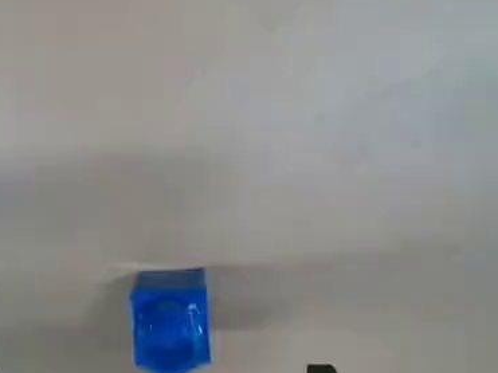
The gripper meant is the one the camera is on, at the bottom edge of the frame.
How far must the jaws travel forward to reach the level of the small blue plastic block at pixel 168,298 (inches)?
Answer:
2.9 inches
